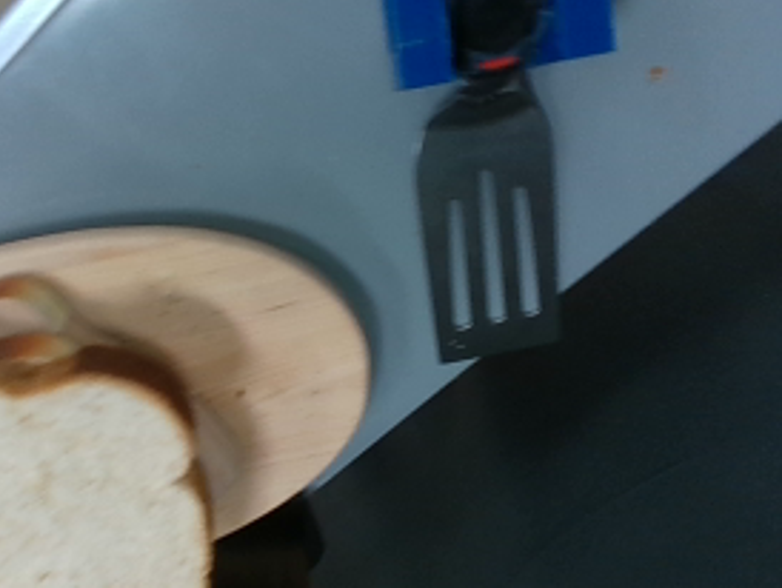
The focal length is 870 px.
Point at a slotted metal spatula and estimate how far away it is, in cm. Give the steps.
Pixel: (486, 169)
Edges: (430, 133), (550, 129)
Size in pixels = √((550 − 430)² + (133 − 129)²) = 120 px
Actual size ≈ 3.6 cm
Distance from the camera = focal length × actual size ÷ size in pixels = 870 × 3.6 ÷ 120 = 26.1 cm
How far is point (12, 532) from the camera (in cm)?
24.3
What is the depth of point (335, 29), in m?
0.247
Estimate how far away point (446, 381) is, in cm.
30.5
